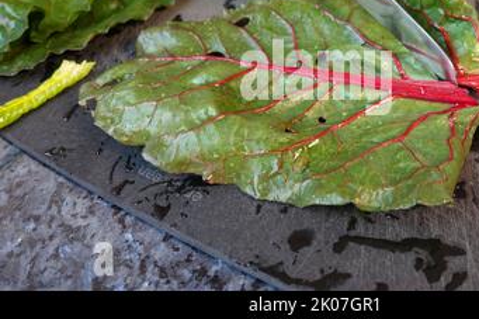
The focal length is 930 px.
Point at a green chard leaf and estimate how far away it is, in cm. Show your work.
Pixel: (302, 113)
Edges: (86, 85), (471, 135)
Size in pixels = sqrt((471 - 86)^2 + (135 - 85)^2) = 388 px
True size: about 19.1 cm
Depth = focal length * true size / size in pixels = 930 * 19.1 / 388 = 45.8 cm
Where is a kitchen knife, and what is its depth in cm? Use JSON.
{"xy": [385, 9], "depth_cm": 47.8}
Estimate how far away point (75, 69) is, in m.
0.498
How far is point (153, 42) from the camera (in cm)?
48.6
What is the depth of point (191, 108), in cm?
45.1
